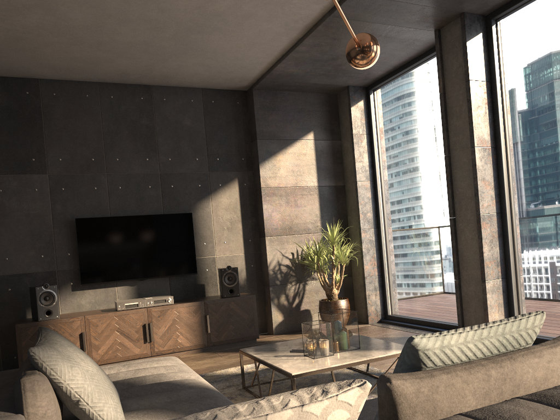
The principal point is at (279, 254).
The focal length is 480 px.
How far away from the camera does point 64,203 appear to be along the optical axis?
17.0 ft

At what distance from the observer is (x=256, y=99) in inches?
232

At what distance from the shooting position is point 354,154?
19.9 feet

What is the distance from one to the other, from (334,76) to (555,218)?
295 cm

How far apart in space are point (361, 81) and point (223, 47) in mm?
1966

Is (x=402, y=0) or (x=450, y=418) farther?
(x=402, y=0)

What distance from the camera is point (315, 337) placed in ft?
10.2

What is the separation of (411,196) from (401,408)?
4.63 metres

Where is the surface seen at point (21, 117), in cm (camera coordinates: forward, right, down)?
(503, -270, -143)

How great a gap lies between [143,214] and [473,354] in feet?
15.3

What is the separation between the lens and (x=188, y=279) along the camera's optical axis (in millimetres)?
5701

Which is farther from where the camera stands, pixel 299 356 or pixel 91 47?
pixel 91 47

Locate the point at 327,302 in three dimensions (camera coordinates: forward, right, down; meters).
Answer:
(5.70, 0.56, 0.57)

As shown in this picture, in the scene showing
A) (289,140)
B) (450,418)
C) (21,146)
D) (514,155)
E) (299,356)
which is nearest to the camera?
(450,418)

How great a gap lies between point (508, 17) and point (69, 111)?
14.5ft

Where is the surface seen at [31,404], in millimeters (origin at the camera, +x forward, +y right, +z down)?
(1625, -836, 505)

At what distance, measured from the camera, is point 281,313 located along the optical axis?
19.6 feet

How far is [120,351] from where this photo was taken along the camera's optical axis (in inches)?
192

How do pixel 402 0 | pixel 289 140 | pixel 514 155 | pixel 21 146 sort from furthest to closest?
1. pixel 289 140
2. pixel 21 146
3. pixel 514 155
4. pixel 402 0

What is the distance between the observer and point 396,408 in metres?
1.25

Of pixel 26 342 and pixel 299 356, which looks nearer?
pixel 299 356

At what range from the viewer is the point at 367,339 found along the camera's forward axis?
141 inches

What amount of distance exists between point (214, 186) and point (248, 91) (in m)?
1.29
